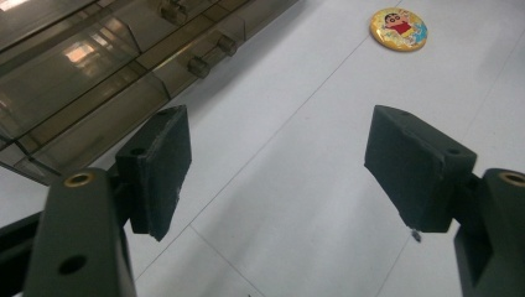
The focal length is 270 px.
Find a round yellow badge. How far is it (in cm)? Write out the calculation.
Position in the image: (398, 27)
Endpoints: (370, 29), (426, 29)
Size in the image = 426 − 370 = 56 px
Real size ≈ 4.3 cm
Depth = focal length × real size / size in the image = 270 × 4.3 / 56 = 20.7 cm
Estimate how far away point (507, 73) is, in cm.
19.3
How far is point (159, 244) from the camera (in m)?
0.13
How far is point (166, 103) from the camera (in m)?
0.17
